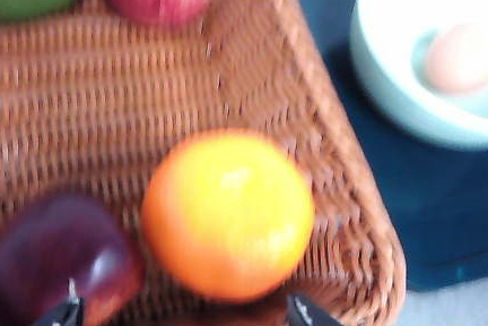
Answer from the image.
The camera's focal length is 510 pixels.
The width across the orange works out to 74 millimetres.
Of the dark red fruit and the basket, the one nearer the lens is the dark red fruit.
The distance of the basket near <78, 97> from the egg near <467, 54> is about 251 millimetres.
